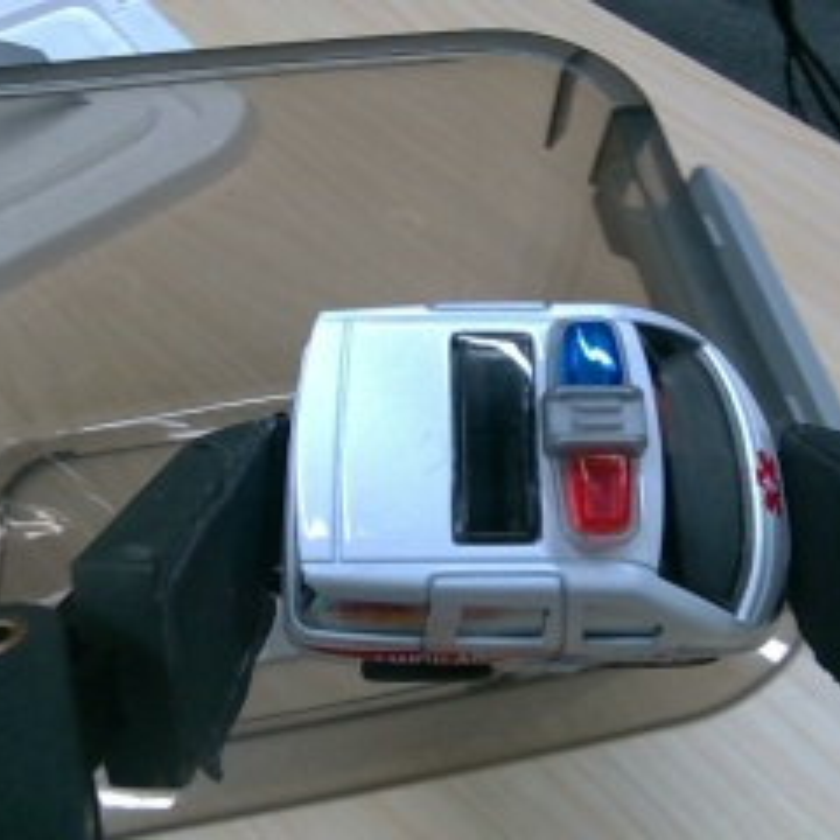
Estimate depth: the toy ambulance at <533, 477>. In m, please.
0.083

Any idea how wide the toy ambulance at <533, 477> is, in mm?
56

